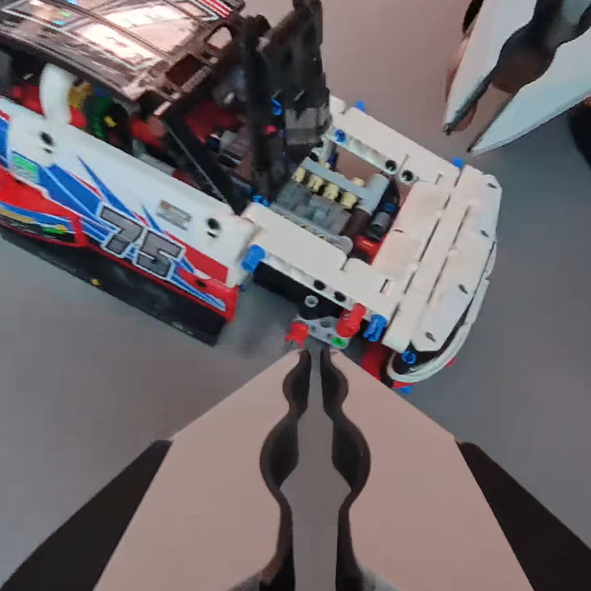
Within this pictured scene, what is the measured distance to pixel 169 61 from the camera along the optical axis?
0.179m

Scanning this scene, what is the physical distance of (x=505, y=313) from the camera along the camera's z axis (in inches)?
9.18

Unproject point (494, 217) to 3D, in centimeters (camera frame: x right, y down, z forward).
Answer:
(8.4, -2.9, 20.6)

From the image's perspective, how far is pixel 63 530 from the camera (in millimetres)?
72

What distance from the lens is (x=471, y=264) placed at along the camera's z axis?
0.617 feet

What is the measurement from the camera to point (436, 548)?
0.066 m

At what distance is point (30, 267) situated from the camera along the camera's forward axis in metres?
0.204

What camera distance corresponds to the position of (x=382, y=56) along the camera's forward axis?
33.8 cm

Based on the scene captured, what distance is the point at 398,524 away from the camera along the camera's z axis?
0.233 feet

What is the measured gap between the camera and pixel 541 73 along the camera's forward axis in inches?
8.71

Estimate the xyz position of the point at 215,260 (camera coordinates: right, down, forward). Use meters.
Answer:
(-0.027, -0.009, 0.176)
